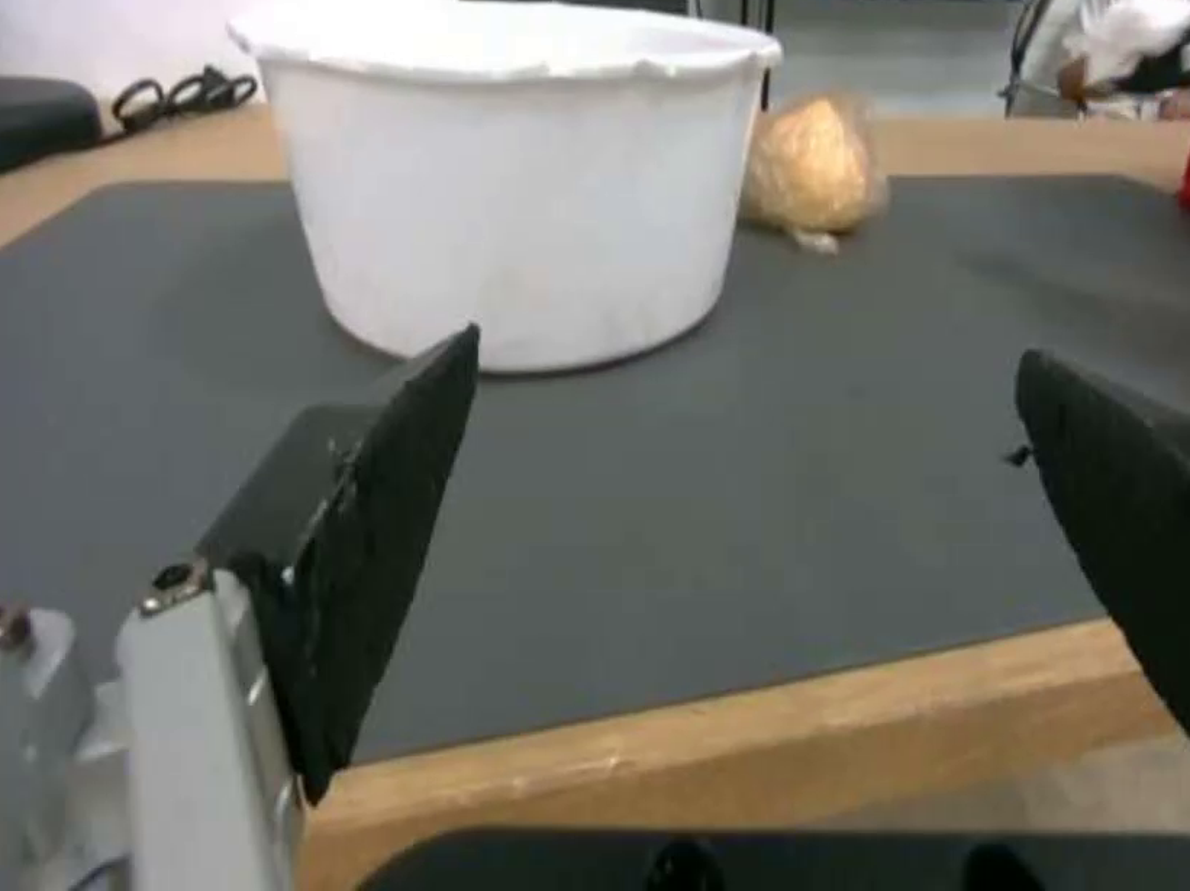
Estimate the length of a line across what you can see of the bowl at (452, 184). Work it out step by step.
Real size ≈ 17.1 cm
Opposite edges: (290, 177), (736, 198)
Size in pixels = √((736 − 290)² + (198 − 177)²) = 446 px
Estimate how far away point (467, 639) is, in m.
0.167
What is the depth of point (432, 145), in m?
0.223
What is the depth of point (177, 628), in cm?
6.8
